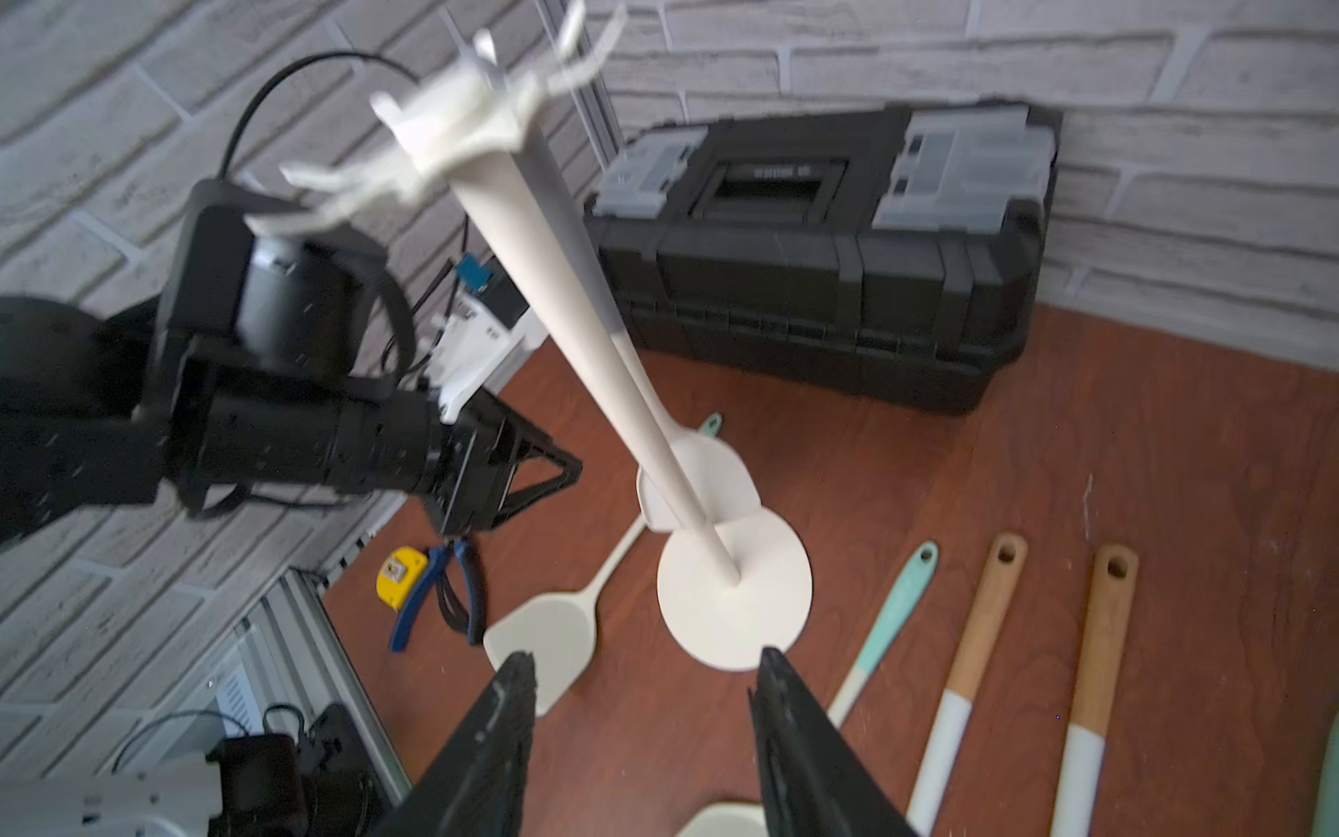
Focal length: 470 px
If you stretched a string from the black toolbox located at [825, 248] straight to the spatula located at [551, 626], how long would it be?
approximately 392 millimeters
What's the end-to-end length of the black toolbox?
approximately 383 millimeters
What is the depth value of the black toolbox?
approximately 357 millimeters
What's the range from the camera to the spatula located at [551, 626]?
approximately 449 millimeters
